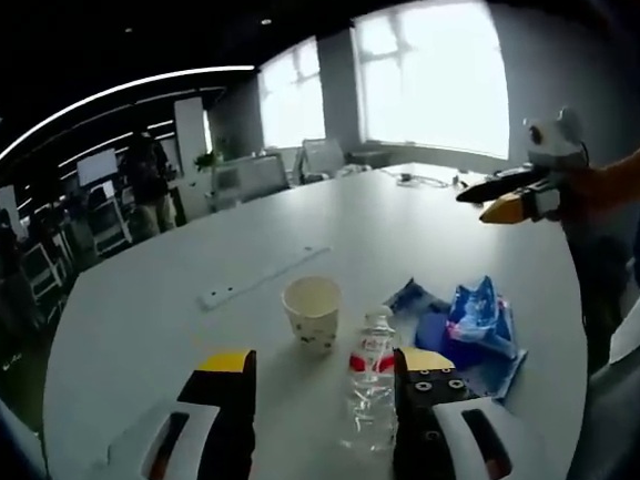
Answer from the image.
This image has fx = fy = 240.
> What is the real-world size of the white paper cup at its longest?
8.7 cm
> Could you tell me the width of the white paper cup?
5.4 cm
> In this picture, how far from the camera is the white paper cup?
28.7 cm
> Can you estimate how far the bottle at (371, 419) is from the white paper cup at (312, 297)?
16.0 cm
